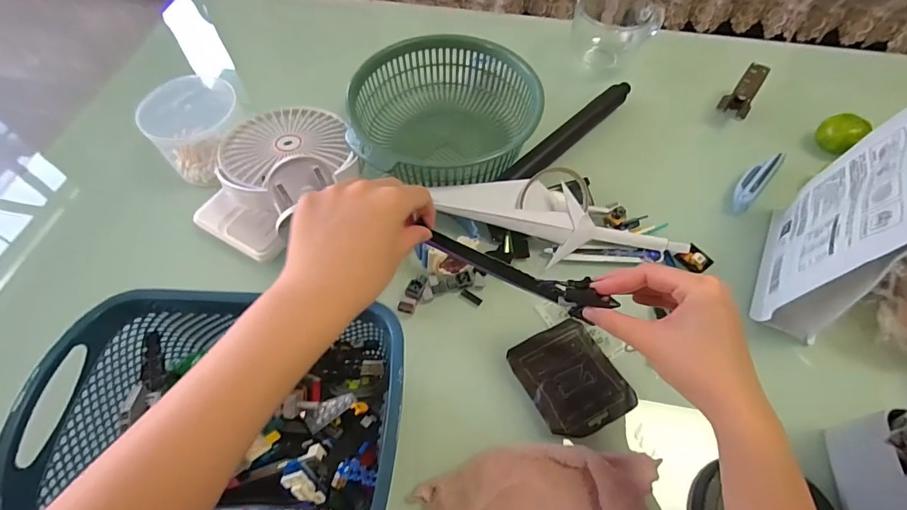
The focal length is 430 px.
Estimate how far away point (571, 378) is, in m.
0.40
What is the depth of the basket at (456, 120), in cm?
55.5
